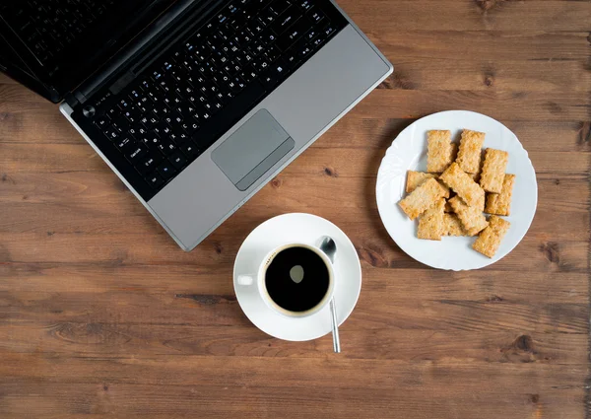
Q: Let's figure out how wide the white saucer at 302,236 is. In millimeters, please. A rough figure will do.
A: 157 millimetres
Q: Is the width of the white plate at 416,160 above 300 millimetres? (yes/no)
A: no
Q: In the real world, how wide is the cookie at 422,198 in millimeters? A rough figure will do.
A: 27 millimetres
